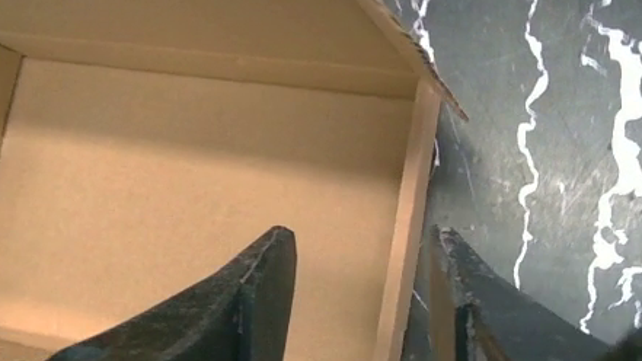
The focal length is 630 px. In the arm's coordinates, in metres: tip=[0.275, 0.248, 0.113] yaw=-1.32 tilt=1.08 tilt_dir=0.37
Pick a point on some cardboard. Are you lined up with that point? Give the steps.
Cardboard: at (197, 93)
Where the gripper would land if lowered straight down: (409, 255)
Error right in the picture ≈ -0.096 m
Error up in the picture ≈ 0.072 m
Picture right, in the arm's axes = (cos(yaw), sin(yaw)) = (cos(-1.32), sin(-1.32)) = (0.248, -0.969)
Picture up, in the arm's axes = (-sin(yaw), cos(yaw)) = (0.969, 0.248)
Move = error right × picture right + error up × picture up = -0.096 × (0.248, -0.969) + 0.072 × (0.969, 0.248) = (0.046, 0.111) m
Goal = tip + move = (0.275, 0.248) + (0.046, 0.111) = (0.321, 0.359) m
Distance to move = √(0.046² + 0.111²) = 0.120 m
Lined up (within 0.02 m)? 0.120 ≥ 0.02, so no
